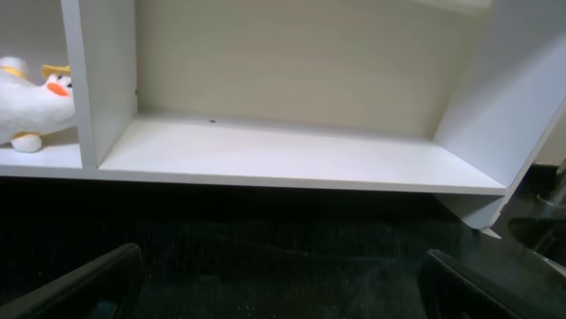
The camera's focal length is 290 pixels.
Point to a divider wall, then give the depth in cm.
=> 101,80, 29 cm
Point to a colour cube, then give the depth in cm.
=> Not visible
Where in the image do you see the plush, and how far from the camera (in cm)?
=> 32,97, 29 cm
